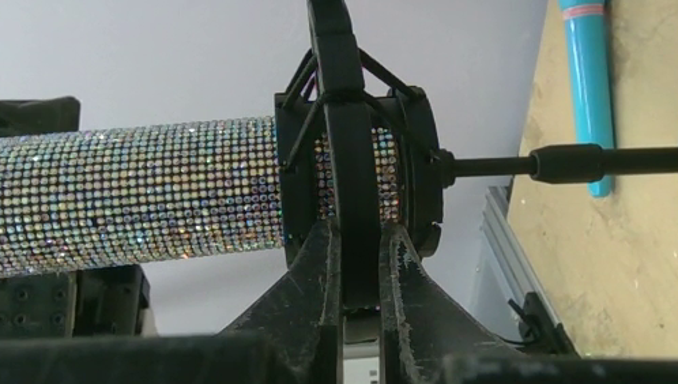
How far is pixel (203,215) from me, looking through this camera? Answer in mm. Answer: Around 163 mm.
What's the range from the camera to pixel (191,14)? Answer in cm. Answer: Close to 69.5 cm.
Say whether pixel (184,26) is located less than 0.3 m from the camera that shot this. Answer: no
